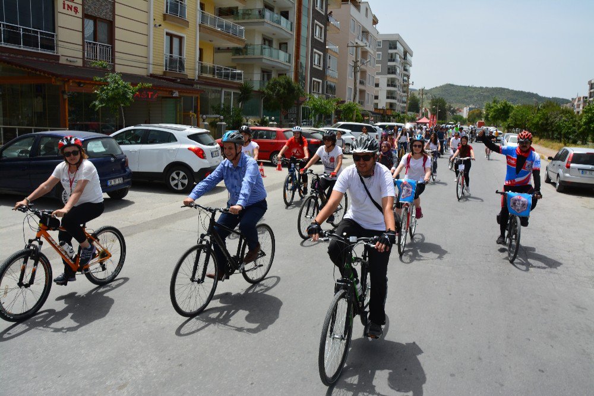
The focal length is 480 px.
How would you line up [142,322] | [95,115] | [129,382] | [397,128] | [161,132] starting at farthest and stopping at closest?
[397,128] > [95,115] > [161,132] > [142,322] > [129,382]

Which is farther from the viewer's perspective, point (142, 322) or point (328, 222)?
point (328, 222)

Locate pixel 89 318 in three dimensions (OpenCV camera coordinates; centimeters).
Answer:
(-203, 118, 475)

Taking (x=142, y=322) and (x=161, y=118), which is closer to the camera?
(x=142, y=322)

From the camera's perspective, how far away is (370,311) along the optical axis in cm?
421

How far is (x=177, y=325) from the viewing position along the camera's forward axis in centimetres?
463

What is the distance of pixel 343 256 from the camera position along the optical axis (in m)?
3.95

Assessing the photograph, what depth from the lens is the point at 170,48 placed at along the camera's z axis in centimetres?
2850

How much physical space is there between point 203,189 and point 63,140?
1.57 meters

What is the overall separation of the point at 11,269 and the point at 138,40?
23.6 meters

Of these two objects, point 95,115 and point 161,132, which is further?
point 95,115

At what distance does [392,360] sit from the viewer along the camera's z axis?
4.07m

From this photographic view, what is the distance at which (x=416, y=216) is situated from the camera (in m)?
8.41

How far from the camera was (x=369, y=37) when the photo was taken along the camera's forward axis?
7262 centimetres

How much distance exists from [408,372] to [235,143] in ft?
9.44

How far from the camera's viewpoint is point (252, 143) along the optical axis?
36.2 ft

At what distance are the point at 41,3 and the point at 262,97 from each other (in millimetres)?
20752

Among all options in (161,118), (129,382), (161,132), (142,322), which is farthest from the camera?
(161,118)

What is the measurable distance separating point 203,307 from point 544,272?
4.84 metres

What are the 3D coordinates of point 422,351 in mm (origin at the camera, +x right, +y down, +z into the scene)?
(1098, 1343, 4250)

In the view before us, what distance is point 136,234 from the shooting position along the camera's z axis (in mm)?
8273

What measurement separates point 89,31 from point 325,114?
24.6 meters

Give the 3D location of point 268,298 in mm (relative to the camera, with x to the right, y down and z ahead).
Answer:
(-323, 1122, 5430)
